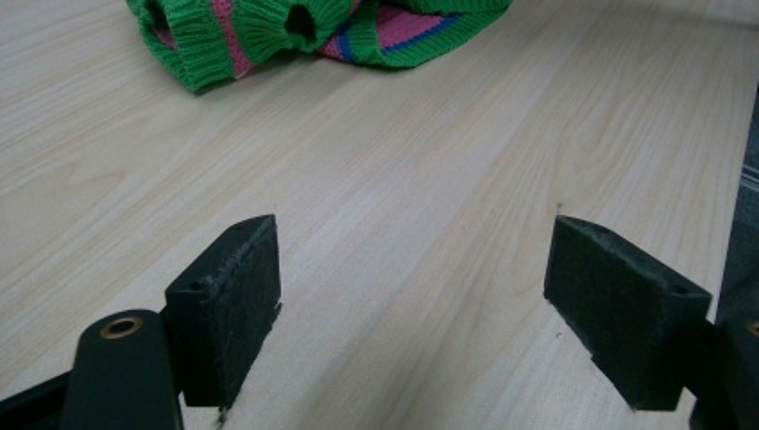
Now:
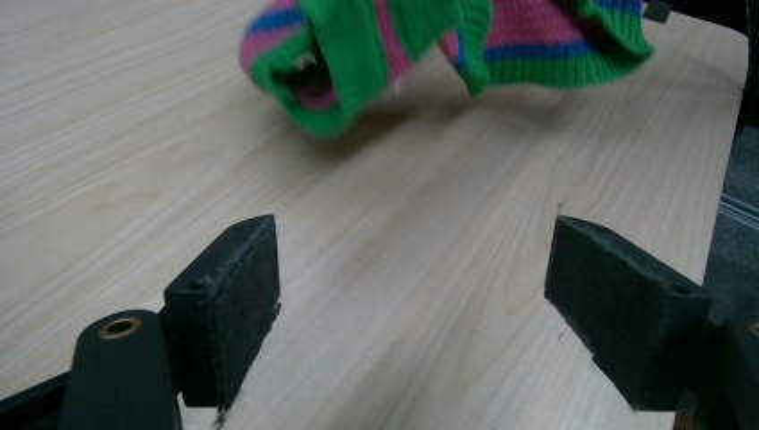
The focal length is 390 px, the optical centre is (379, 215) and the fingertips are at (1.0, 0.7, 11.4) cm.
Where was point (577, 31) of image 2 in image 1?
out of view
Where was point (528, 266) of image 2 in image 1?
[538, 242]
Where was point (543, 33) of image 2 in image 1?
out of view
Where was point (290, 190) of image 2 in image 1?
[274, 164]
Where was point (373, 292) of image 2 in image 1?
[367, 277]
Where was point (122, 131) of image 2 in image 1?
[84, 104]
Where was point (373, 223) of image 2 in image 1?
[366, 198]
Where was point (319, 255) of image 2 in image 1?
[307, 236]
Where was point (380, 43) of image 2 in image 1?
out of view
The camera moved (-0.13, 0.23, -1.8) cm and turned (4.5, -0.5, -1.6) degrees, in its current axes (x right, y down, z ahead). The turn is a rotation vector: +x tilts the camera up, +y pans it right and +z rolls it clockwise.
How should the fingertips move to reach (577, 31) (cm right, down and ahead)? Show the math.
Same point in image 1: out of view, so can't triangulate
Depth by eye ≈ 20.6 cm
Right of the camera ≈ 10.6 cm
Down from the camera ≈ -9.8 cm
From the fingertips = (right, down, depth) - fingertips = (10.6, -9.8, 20.6) - (1.0, 0.7, 11.4) = (9.6, -10.5, 9.2) cm
Would closing now pinch that exact spot? no
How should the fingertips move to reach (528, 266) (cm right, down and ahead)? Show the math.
Same point in image 1: (538, 242)
Lens distortion: small
With the camera's turn undone = (538, 242) rotated by (-4.5, 0.5, 1.6) degrees = (542, 278)
Parallax in x = 542 - 528 = 14 px
Pixels from centre = 542 - 379 = 163 px
Depth = (focal length * move right - pixels from centre * move ahead) / parallax = (390 * (-0.13) - 163 * (-1.8)) / 14 = (-50.7 - (-293.4)) / 14 = 242.7 / 14 = 17.3 cm
Right of the camera = (x - centre x) * depth / focal length = (528 - 379) * 17.3 / 390 = 6.6 cm
Down from the camera = (y - centre y) * depth / focal length = (266 - 215) * 17.3 / 390 = 2.3 cm
From the fingertips = (right, down, depth) - fingertips = (6.6, 2.3, 17.3) - (1.0, 0.7, 11.4) = (5.6, 1.6, 5.9) cm
Would closing now pinch that exact spot? no
